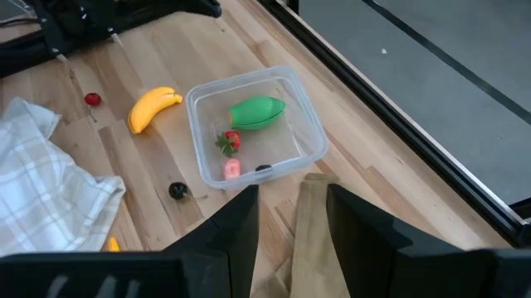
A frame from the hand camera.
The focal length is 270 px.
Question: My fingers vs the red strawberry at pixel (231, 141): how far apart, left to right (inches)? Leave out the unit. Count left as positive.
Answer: 2.7

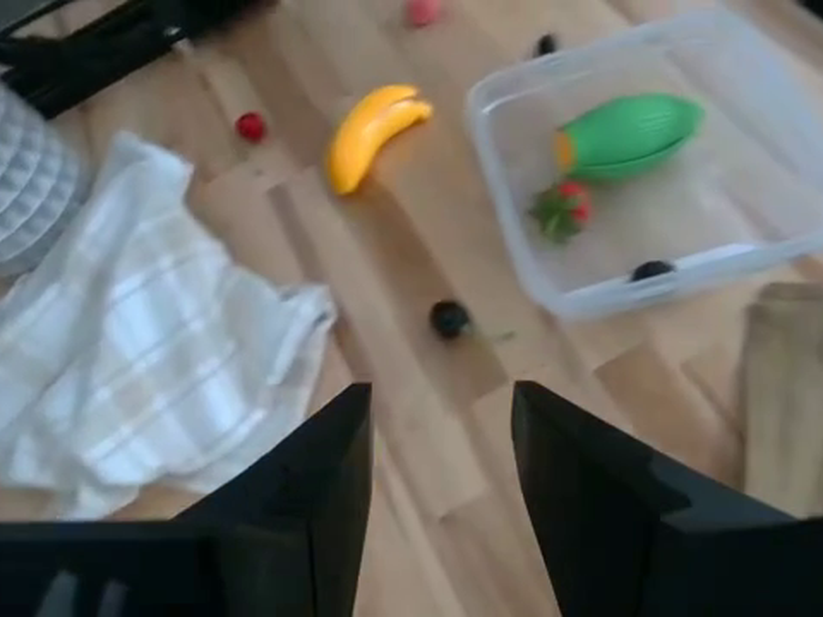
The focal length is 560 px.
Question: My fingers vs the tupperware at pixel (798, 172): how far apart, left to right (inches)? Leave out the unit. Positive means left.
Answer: -9.6

